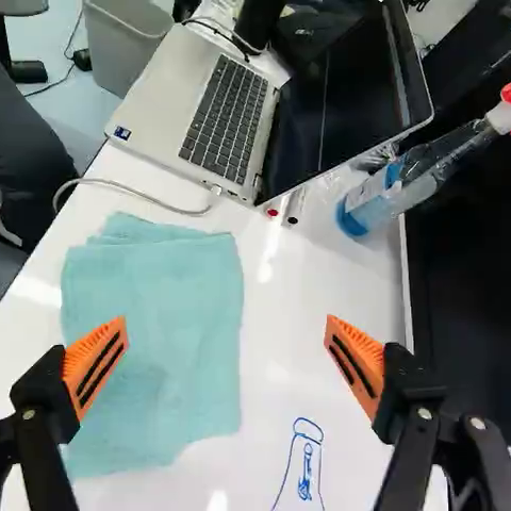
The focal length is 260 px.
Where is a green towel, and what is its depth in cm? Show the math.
Position in the image: (160, 320)
Opposite edges: (149, 221), (158, 465)
Apparent size = sqrt((158 - 149)**2 + (465 - 221)**2) = 244 px
Real size ~ 24.6 cm
Depth = focal length * real size / apparent size = 260 * 24.6 / 244 = 26.2 cm
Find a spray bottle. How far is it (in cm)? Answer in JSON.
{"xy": [377, 203], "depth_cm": 38.9}
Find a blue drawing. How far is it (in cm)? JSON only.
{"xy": [305, 489], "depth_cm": 27.8}
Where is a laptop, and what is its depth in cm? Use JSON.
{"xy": [223, 118], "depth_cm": 41.4}
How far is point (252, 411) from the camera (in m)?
0.29
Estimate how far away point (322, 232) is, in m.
0.43
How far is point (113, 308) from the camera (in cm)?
24.8
